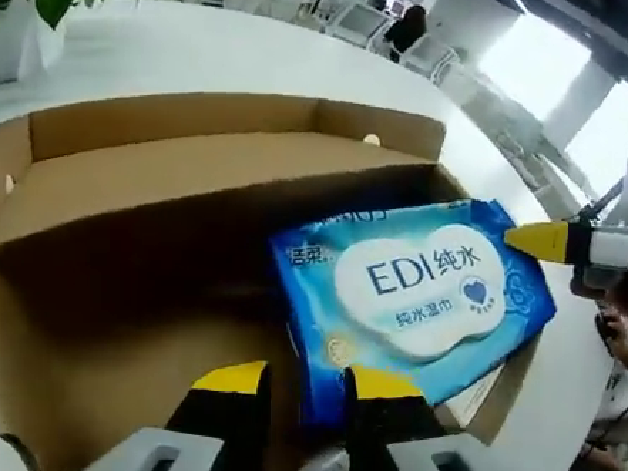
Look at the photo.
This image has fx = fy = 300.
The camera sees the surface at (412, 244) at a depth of 16 cm.
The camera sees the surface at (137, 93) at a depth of 28 cm.
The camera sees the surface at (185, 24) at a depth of 47 cm.
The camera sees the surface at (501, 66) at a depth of 339 cm.
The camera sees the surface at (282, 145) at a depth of 22 cm.
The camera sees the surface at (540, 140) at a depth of 304 cm.
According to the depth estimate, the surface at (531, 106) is 315 cm from the camera.
